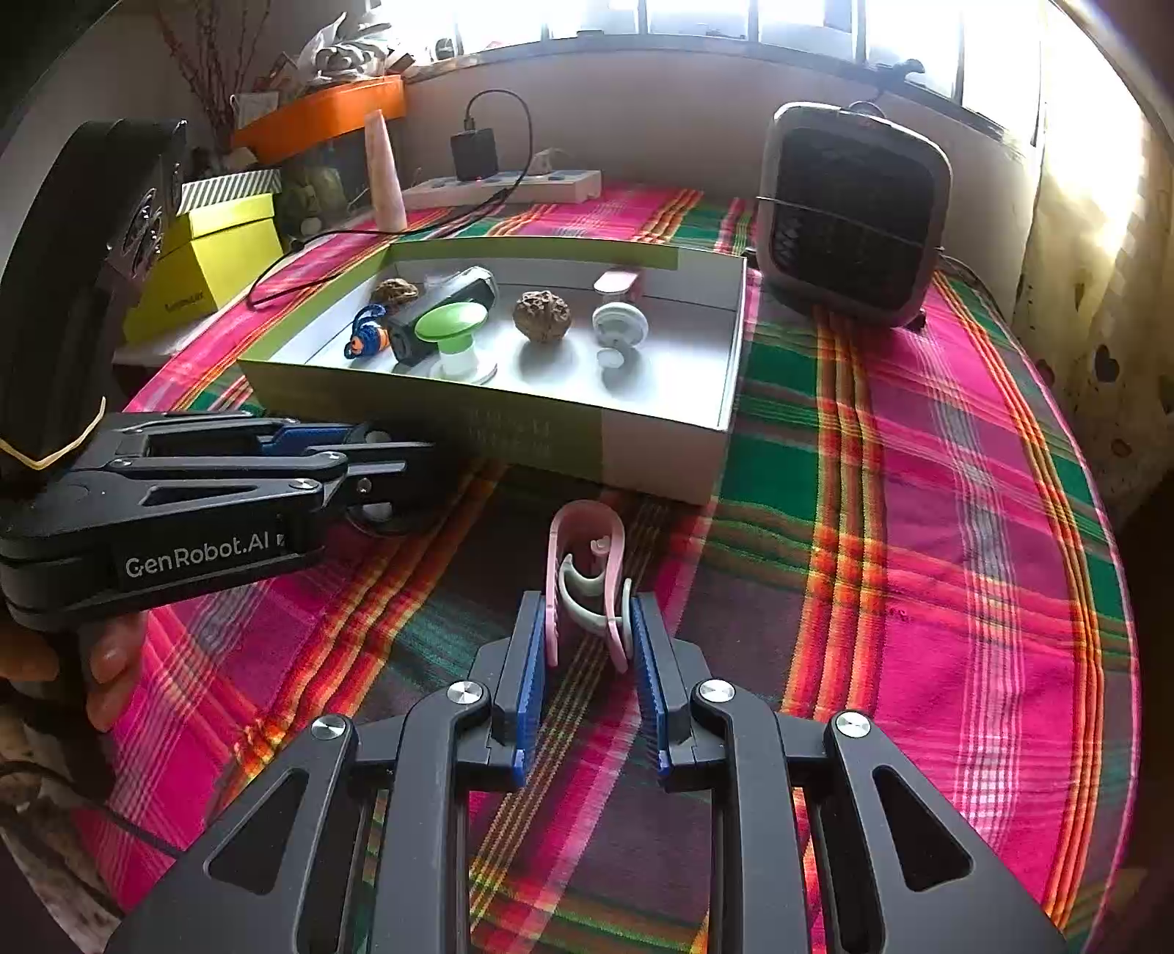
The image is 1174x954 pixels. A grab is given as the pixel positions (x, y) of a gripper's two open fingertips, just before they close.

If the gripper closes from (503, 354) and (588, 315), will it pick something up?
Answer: No

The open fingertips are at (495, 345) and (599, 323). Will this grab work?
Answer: No

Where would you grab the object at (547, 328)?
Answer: [[511, 318], [561, 361]]

